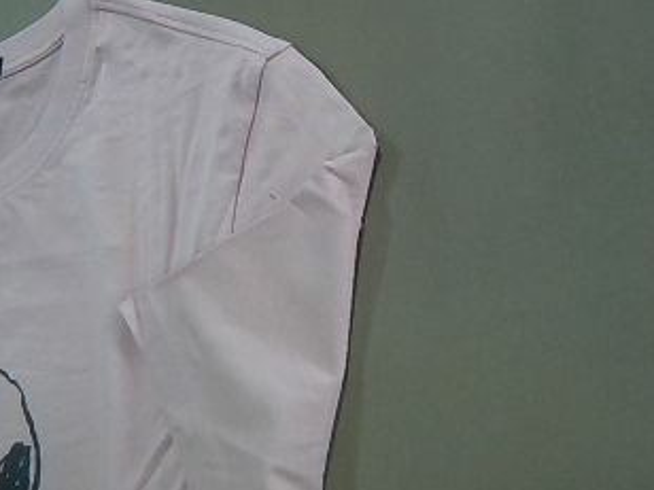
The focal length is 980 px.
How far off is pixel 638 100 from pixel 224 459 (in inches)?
8.80

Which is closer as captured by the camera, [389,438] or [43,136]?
[389,438]

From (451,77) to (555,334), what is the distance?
0.116m

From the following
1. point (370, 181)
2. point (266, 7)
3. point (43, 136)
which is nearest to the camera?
point (370, 181)

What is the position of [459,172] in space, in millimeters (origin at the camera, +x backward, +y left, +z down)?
(-392, -54, -29)

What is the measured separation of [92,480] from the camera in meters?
0.467

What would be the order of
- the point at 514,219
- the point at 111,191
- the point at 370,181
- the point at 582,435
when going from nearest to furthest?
the point at 582,435 → the point at 514,219 → the point at 370,181 → the point at 111,191

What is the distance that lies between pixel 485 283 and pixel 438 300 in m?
0.021

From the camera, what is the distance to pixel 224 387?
429mm

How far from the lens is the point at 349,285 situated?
409 millimetres

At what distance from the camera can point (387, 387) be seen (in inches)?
15.53

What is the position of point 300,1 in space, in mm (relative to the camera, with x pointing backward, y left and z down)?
(-452, 12, -112)

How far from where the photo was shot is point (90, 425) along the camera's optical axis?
0.474 meters

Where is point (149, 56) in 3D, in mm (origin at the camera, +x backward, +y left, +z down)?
(-496, 88, -94)

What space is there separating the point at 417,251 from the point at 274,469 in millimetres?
105

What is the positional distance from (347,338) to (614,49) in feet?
0.514

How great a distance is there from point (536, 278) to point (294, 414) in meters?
0.114

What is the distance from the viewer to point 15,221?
1.726 feet

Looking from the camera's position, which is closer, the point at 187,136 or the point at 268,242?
the point at 268,242

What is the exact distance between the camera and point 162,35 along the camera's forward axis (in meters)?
0.494

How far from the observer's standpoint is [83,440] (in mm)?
474

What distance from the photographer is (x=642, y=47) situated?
1.179 feet
